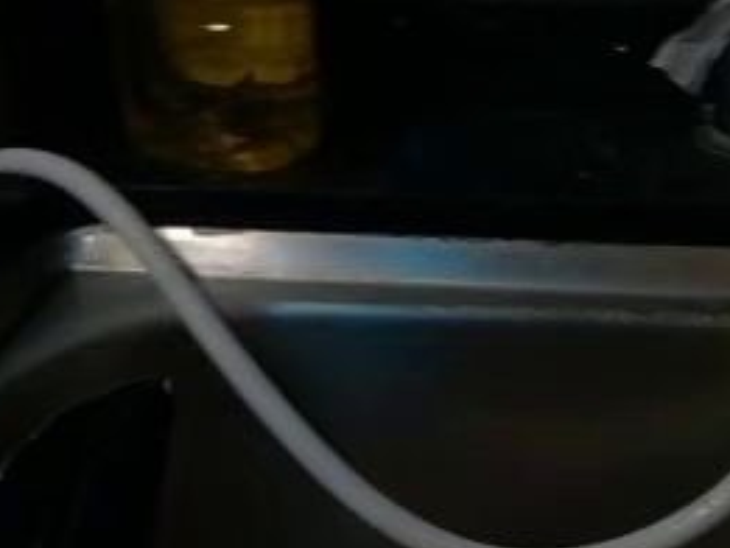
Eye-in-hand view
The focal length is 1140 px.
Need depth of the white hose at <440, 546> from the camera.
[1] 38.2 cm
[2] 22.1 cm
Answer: 1
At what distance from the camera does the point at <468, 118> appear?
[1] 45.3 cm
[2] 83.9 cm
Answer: 1
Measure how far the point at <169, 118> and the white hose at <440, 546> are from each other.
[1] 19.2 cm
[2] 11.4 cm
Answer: 1
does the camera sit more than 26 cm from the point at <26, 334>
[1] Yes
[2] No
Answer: 1
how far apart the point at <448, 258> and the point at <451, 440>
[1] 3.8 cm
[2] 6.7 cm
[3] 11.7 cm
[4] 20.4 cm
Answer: 2
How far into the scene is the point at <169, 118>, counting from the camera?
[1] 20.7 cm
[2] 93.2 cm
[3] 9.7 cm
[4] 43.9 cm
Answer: 4
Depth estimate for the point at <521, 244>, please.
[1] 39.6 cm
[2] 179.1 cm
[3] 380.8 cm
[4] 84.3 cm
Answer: 1
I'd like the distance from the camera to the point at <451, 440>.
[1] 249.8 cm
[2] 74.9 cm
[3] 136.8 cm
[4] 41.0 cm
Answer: 4
